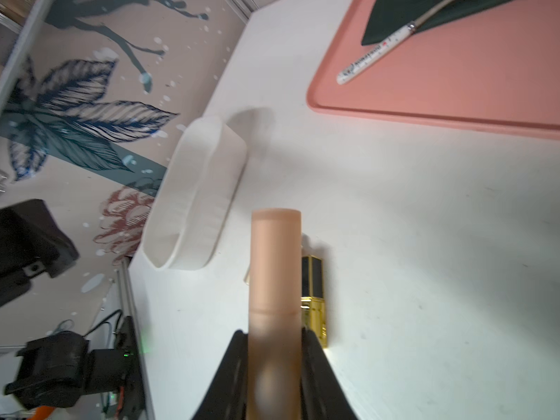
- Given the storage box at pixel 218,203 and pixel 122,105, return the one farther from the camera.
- Pixel 122,105 is farther.
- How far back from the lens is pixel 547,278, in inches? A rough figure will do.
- Around 6 inches.
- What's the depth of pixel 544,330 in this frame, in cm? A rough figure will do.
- It's 14 centimetres away.
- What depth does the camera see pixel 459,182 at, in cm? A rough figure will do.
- 18 centimetres or so.
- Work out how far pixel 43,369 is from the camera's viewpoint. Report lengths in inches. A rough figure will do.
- It's 13 inches away.
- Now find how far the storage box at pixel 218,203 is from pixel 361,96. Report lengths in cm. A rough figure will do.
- About 24 centimetres, straight-line.
